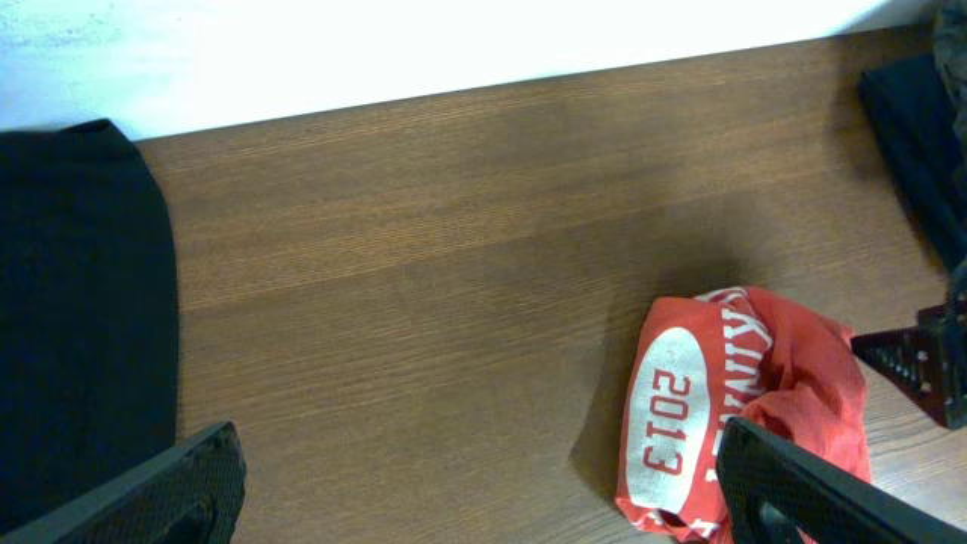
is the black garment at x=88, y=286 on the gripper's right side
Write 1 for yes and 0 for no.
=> 0
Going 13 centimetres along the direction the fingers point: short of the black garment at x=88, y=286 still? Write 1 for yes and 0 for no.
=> 1
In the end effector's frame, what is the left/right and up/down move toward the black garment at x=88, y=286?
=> 29.8 centimetres left, then 9.8 centimetres down
